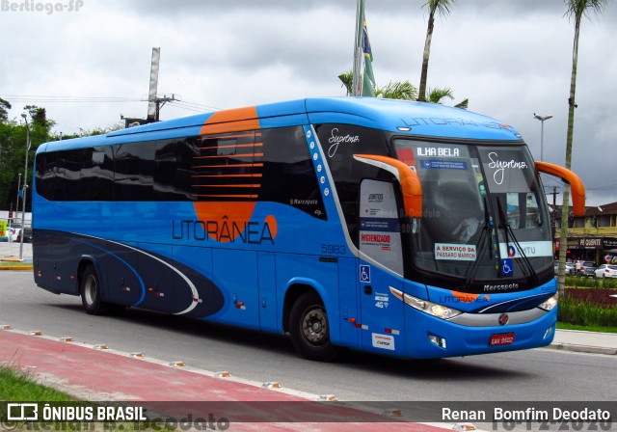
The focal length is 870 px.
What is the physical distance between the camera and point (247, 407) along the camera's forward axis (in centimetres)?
881

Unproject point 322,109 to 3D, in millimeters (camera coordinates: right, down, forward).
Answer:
(207, -1580, 12836)

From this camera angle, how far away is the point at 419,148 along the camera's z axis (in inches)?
458

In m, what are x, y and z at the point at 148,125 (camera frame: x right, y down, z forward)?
(-3.23, -1.83, 17.53)

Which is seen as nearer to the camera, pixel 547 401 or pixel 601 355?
pixel 547 401

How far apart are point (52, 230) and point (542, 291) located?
1279 cm

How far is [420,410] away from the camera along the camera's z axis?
30.7ft

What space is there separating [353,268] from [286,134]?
103 inches

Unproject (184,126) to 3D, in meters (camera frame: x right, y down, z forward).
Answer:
(-2.30, -1.66, 16.09)

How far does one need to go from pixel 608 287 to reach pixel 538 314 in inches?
979

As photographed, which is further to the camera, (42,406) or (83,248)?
(83,248)

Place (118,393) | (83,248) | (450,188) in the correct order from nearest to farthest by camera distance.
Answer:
(118,393)
(450,188)
(83,248)

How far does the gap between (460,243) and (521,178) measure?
1553mm

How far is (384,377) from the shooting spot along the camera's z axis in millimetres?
11773

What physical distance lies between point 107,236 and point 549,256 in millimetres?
9958

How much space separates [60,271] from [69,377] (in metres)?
10.8

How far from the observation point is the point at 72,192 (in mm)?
19953

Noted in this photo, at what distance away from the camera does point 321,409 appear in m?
8.99

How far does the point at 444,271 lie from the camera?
1122cm

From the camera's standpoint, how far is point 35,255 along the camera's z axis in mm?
21719

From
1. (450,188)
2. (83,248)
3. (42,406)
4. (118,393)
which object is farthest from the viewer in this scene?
(83,248)

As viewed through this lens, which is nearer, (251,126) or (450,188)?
(450,188)

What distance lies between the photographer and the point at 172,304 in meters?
16.5
